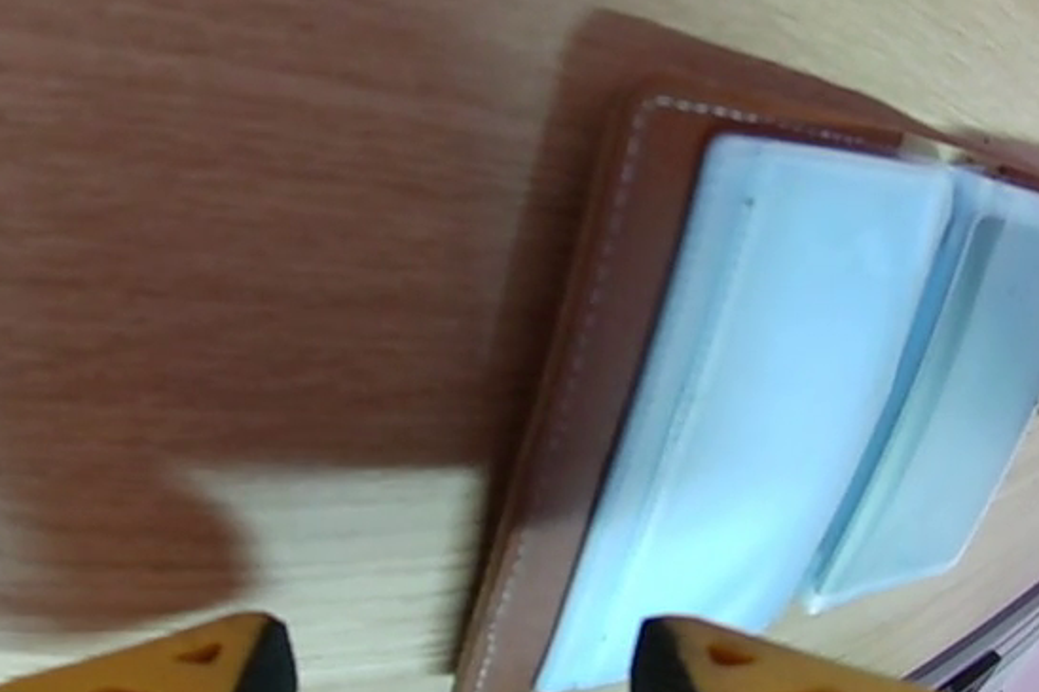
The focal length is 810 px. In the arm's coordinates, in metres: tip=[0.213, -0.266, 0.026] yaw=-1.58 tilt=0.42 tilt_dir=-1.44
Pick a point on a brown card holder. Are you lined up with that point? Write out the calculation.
Brown card holder: at (666, 124)
Where the gripper would land: (407, 552)
Gap right in the image ≈ 0.027 m
Gap up in the image ≈ 0.060 m
Image right, in the arm's axes = (cos(yaw), sin(yaw)) = (cos(-1.58), sin(-1.58)) = (-0.009, -1.000)
Image up, in the arm's axes = (-sin(yaw), cos(yaw)) = (1.000, -0.009)
Move = gap right × image right + gap up × image up = 0.027 × (-0.009, -1.000) + 0.060 × (1.000, -0.009) = (0.060, -0.028) m
New position = tip + move = (0.213, -0.266) + (0.060, -0.028) = (0.273, -0.294) m
Distance to move = √(0.060² + (-0.028)²) = 0.066 m
Lined up (within 0.02 m)? 0.066 ≥ 0.02, so no
